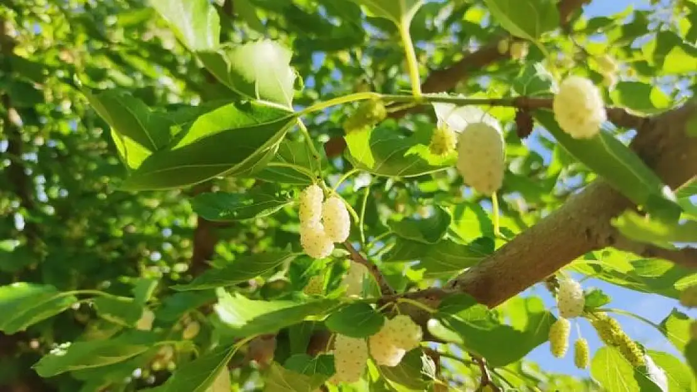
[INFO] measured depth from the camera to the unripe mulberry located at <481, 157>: 13.7 inches
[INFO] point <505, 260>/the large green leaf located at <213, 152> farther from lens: point <505, 260>
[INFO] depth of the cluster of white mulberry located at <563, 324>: 17.0 inches
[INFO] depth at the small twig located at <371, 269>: 17.7 inches
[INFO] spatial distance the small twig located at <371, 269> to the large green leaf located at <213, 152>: 4.8 inches
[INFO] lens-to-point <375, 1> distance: 13.7 inches
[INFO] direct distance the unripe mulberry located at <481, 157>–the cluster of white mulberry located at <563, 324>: 4.7 inches
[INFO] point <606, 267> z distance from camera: 17.5 inches
